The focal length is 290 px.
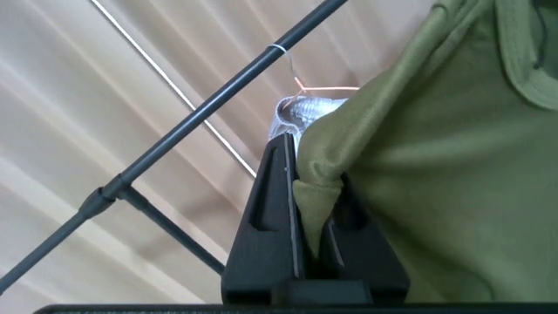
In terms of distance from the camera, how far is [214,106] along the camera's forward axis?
16.94 inches

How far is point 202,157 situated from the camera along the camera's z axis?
0.75 metres

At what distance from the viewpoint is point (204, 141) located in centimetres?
72.2

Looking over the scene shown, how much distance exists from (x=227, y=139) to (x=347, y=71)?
364 mm

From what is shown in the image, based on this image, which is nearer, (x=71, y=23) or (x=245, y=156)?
(x=71, y=23)

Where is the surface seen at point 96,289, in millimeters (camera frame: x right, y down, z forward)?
(-525, 383, 830)

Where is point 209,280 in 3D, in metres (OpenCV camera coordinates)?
(-0.208, 0.390, 0.909)

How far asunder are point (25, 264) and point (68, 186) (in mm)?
256

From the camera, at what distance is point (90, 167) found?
68.8 centimetres

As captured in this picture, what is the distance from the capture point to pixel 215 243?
0.83 metres

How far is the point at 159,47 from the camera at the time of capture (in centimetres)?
62.0

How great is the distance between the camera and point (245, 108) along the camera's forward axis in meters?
0.72

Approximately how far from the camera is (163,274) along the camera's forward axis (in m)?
0.86

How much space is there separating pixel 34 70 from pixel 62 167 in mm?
222

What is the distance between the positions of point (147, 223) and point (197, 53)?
0.48 meters

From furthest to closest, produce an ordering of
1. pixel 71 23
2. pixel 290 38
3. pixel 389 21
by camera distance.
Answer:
pixel 389 21 > pixel 71 23 > pixel 290 38

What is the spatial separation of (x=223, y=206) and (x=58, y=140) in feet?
1.43

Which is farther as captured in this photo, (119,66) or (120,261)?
(120,261)

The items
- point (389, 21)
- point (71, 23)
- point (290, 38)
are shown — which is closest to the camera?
point (290, 38)

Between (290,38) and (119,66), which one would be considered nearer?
(290,38)

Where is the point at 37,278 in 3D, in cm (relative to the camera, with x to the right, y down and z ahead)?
(-65.0, 32.8, 77.4)

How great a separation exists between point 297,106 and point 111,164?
48.9 cm

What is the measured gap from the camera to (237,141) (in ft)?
2.38
